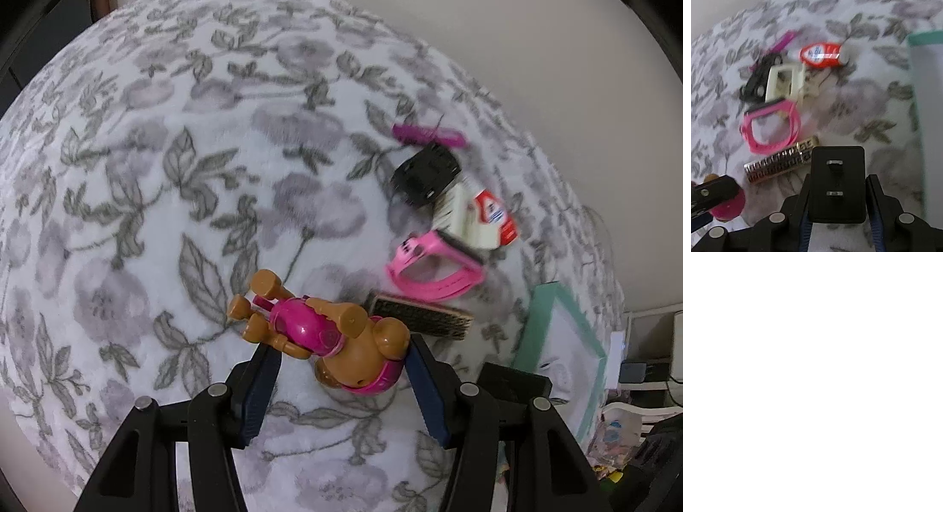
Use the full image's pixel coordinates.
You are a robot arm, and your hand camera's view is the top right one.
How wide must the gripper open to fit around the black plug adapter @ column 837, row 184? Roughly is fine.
1 inch
